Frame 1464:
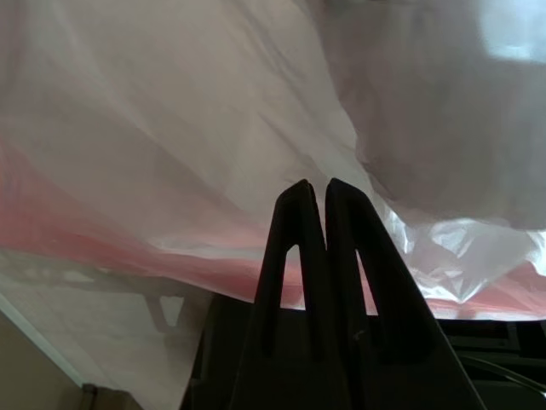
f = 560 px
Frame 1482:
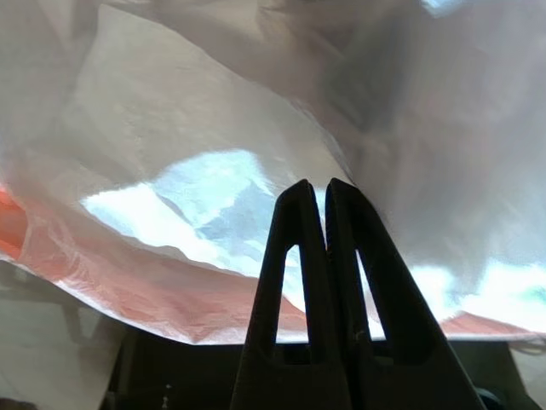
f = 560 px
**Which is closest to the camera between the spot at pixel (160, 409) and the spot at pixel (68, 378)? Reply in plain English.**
Going with the spot at pixel (160, 409).

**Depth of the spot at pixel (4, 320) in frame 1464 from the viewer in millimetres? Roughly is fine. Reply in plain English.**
Maybe 796 mm.

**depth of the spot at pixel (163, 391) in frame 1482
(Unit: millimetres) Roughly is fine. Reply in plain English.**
The spot at pixel (163, 391) in frame 1482 sits about 480 mm away.

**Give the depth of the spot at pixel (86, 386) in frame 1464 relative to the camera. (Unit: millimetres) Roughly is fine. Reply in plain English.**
978 mm, roughly.

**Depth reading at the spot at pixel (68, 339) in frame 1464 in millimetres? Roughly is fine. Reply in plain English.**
It's 852 mm away.

